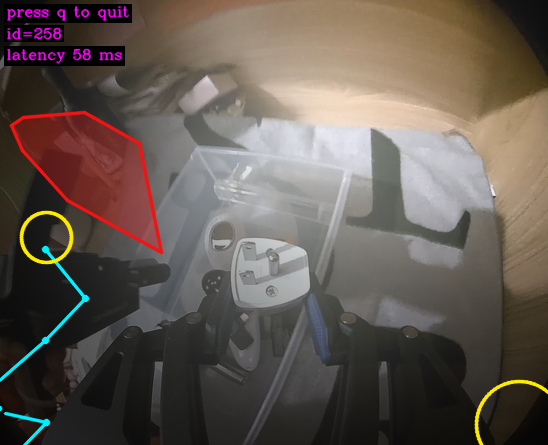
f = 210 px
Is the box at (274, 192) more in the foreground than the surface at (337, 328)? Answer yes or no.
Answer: no
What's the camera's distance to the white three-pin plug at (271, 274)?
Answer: 4.2 inches
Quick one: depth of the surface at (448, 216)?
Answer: 7.6 inches
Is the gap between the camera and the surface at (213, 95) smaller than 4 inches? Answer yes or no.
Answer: no
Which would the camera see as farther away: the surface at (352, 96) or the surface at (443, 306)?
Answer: the surface at (352, 96)
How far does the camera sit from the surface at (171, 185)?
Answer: 11.9 inches
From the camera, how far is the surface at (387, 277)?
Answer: 7.3 inches
